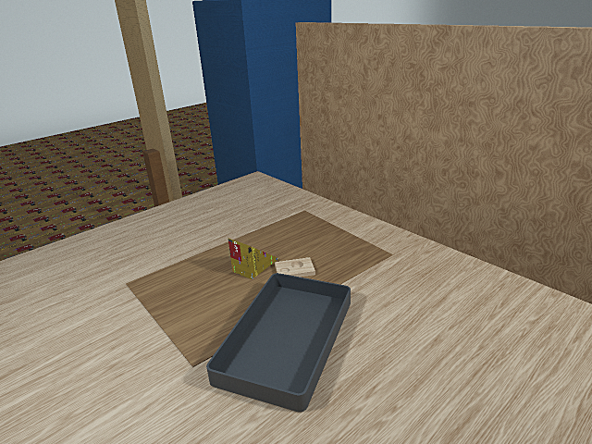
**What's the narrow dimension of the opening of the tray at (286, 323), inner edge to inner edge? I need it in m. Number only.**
0.139

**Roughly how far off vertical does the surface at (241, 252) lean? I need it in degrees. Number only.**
0

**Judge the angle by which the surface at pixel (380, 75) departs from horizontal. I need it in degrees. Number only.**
90

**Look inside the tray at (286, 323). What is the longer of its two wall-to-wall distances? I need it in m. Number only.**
0.233

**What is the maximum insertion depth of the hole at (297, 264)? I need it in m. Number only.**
0.007

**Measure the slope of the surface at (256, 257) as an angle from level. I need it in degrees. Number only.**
90

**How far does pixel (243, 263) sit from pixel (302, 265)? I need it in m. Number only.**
0.116

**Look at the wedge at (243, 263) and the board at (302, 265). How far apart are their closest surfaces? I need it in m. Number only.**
0.009

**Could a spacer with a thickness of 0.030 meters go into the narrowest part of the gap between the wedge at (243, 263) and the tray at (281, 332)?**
Yes

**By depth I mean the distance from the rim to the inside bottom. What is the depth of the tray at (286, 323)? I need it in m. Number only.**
0.028

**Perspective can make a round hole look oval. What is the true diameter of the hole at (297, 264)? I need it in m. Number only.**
0.025

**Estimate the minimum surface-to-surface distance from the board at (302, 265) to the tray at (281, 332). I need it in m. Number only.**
0.021

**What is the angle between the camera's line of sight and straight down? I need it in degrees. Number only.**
62

